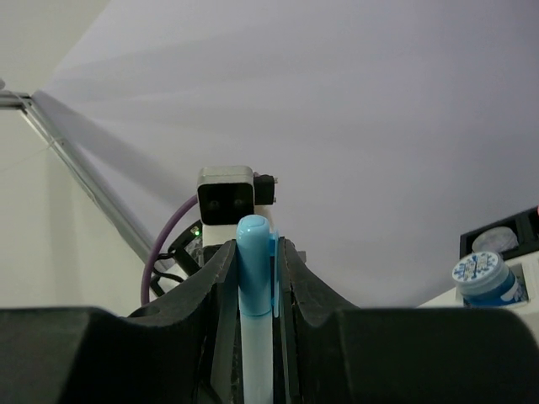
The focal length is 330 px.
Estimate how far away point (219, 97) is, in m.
0.682
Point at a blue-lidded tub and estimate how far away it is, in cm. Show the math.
Pixel: (483, 278)
Opposite edges: (464, 298), (509, 268)
Apparent size = √((509 - 464)² + (298 - 268)²) = 54 px
Real size ≈ 6.3 cm
Distance from the camera = focal length · real size / apparent size = 330 · 6.3 / 54 = 38.5 cm
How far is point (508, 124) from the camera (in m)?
0.597
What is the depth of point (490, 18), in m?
0.560
